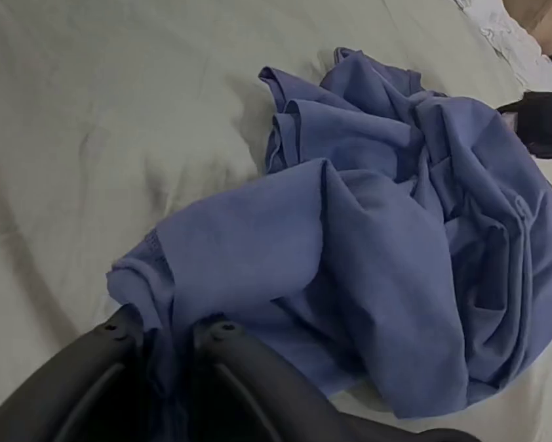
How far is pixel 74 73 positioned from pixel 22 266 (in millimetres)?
134

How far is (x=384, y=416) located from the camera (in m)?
0.197

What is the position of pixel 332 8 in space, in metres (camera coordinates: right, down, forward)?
(0.075, -0.230, 0.374)

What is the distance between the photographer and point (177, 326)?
108 mm

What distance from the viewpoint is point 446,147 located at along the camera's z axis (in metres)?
0.237

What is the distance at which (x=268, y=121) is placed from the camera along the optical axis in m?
0.258

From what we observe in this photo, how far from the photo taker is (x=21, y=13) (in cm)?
20.3

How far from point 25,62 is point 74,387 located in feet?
0.734

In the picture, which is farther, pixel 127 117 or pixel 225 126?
pixel 225 126

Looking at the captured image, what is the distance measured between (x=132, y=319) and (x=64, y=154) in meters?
0.130

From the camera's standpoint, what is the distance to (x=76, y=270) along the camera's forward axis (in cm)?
16.5

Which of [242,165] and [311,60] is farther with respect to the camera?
[311,60]

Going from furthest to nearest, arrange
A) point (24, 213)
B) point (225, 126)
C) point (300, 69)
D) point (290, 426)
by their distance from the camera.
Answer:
1. point (300, 69)
2. point (225, 126)
3. point (24, 213)
4. point (290, 426)

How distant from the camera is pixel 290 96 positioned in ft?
0.750

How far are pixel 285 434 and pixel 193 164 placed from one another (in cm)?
17.8

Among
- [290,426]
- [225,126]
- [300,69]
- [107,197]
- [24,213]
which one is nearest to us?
[290,426]

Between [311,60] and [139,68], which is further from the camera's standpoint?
[311,60]

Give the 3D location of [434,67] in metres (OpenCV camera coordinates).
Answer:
(0.203, -0.173, 0.414)

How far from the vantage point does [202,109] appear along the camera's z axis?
0.781ft

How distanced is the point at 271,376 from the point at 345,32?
0.367 m

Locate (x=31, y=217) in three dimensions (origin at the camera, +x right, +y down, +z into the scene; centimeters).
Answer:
(-12.3, 0.2, 16.2)

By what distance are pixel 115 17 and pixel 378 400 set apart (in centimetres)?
32.0

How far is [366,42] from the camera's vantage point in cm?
36.9
